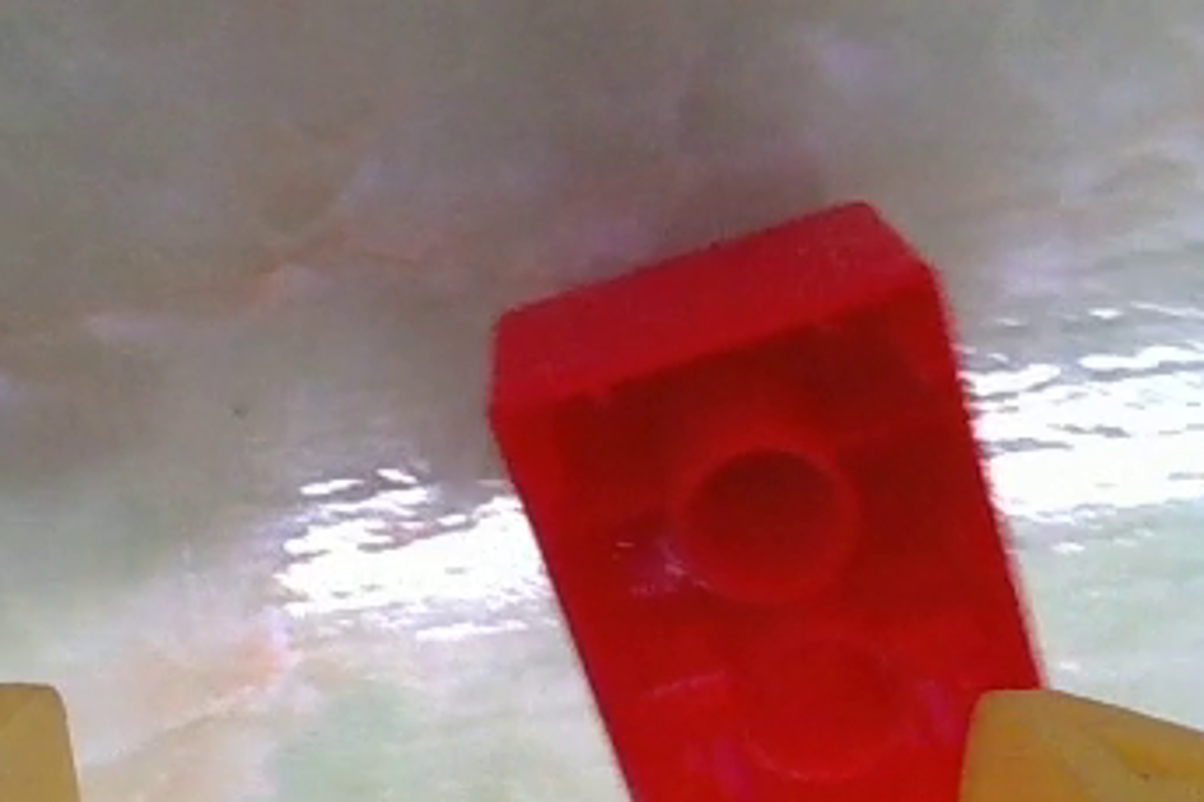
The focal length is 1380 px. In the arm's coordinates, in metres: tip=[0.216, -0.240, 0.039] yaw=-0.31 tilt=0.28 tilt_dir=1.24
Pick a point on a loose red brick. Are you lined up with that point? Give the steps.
Loose red brick: pixel (764, 614)
Going straight down, the gripper lands at: (516, 511)
Gap right in the picture ≈ 0.018 m
Gap up in the picture ≈ 0.002 m
Picture right, in the arm's axes = (cos(yaw), sin(yaw)) = (cos(-0.31), sin(-0.31)) = (0.952, -0.305)
Picture up, in the arm's axes = (-sin(yaw), cos(yaw)) = (0.305, 0.952)
Move = gap right · picture right + gap up · picture up = 0.018 · (0.952, -0.305) + 0.002 · (0.305, 0.952) = (0.018, -0.004) m
Target = tip + move = (0.216, -0.240) + (0.018, -0.004) = (0.234, -0.244) m
Length of the move = √(0.018² + (-0.004)²) = 0.018 m
Lined up (within 0.02 m)? 0.018 < 0.02, so yes
